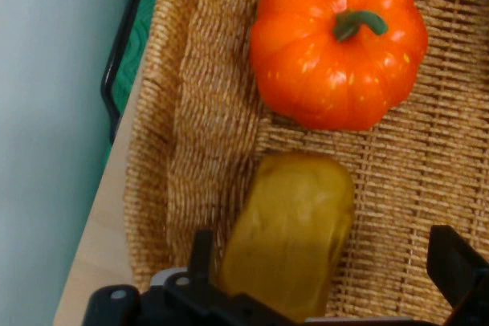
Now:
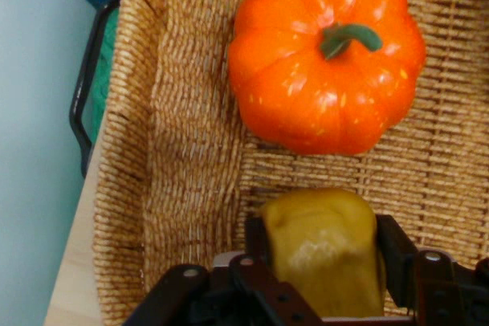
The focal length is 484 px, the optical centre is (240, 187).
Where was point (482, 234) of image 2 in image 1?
[473, 210]
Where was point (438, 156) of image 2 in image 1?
[436, 138]
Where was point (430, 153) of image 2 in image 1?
[429, 134]
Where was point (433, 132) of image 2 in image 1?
[433, 116]
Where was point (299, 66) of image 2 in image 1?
[314, 46]
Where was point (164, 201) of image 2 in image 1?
[185, 164]
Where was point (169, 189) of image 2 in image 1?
[191, 154]
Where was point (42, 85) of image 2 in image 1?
[69, 63]
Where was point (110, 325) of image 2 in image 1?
[136, 267]
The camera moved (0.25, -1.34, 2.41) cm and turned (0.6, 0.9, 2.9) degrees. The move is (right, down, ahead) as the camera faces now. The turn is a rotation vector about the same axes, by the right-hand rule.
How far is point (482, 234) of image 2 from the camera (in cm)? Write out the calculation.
In image 1: (473, 210)
Lens distortion: small
Without the rotation = (473, 210) rotated by (-0.6, -0.9, -2.9) degrees = (465, 203)
Parallax in y = 203 - 234 = -31 px
Pixels from centre = 203 - 187 = 16 px
Depth = (focal length × move down - pixels from centre × move ahead) / parallax = (484 × (-1.34) - 16 × 2.41) / (-31) = (-648.56 - 38.56) / (-31) = -687.12 / (-31) = 22.2 cm
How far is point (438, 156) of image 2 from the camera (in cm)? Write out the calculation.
In image 1: (436, 138)
Lens distortion: small
Without the rotation = (436, 138) rotated by (-0.6, -0.9, -2.9) degrees = (424, 134)
Parallax in y = 134 - 156 = -22 px
Pixels from centre = 134 - 187 = -53 px
Depth = (focal length × move down - pixels from centre × move ahead) / parallax = (484 × (-1.34) - (-53) × 2.41) / (-22) = (-648.56 - (-127.73)) / (-22) = -520.83 / (-22) = 23.7 cm
